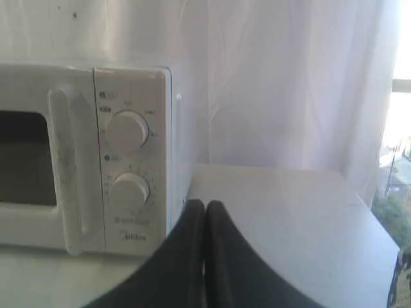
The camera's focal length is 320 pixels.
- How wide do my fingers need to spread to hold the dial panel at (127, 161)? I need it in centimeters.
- Side to side, the width of the dial panel at (127, 161) is about 7.6 cm.
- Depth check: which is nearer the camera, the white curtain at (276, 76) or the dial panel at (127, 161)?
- Between the white curtain at (276, 76) and the dial panel at (127, 161), the lens is nearest to the dial panel.
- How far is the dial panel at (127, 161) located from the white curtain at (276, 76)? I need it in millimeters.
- distance from the dial panel at (127, 161) to the white curtain at (276, 76) is roughly 432 mm
